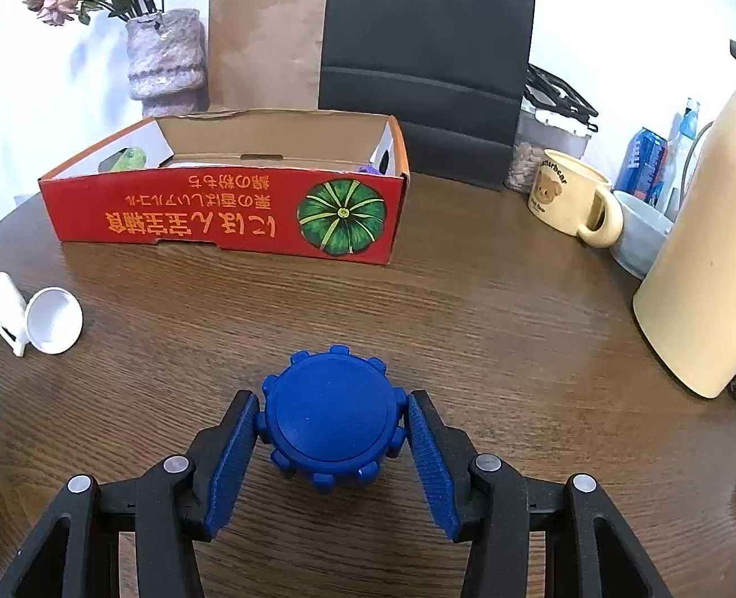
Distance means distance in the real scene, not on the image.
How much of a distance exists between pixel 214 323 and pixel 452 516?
168 mm

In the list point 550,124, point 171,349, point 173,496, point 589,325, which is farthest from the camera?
point 550,124

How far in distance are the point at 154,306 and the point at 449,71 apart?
0.388 metres

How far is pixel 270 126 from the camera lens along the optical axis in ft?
1.234

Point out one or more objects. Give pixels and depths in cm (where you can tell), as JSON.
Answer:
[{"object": "yellow jug", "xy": [719, 240]}, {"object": "wooden table", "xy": [506, 330], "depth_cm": 21.2}, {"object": "vase", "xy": [165, 61], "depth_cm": 34.8}, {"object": "black bag", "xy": [427, 61], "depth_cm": 33.2}, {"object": "blue knob", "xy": [332, 417], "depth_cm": 10.5}, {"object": "mug", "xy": [570, 198], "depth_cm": 32.3}]

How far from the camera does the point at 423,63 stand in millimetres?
335

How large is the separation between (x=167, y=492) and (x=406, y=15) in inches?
17.88

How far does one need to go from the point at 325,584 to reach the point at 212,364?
0.121 metres

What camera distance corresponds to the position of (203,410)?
0.144 metres

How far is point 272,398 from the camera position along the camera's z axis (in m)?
0.107

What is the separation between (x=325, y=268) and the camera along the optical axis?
23.7cm

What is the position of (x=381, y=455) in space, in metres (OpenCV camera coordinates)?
(0.005, 0.049, 0.101)

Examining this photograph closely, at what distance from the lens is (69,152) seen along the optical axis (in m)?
0.572

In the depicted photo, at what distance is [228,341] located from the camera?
0.178 meters

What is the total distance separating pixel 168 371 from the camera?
0.156 meters

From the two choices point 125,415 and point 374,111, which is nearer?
point 125,415

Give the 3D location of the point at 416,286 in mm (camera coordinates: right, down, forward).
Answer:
(33, -9, 235)

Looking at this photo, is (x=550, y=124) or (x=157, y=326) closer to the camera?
(x=157, y=326)
